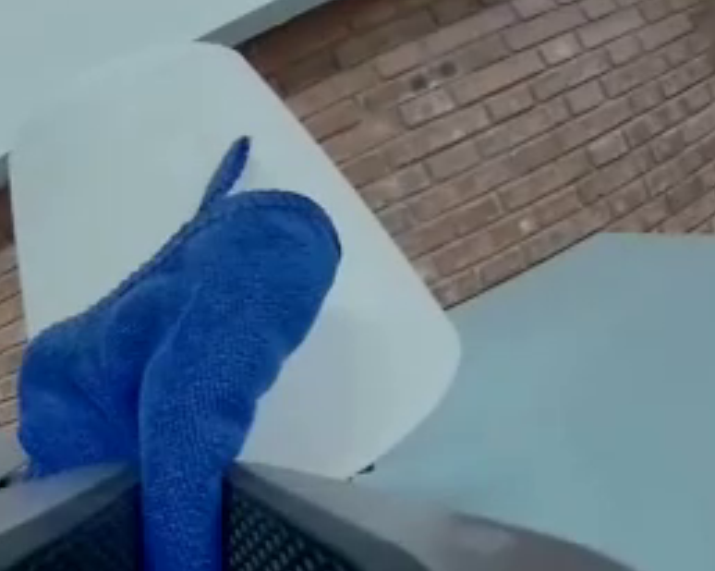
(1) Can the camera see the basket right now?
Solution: no
(2) Could you figure out which of the surface at 145,67 and the blue cloth @ 206,300 is farther away? Not visible? Then just say N/A.
Solution: the surface at 145,67
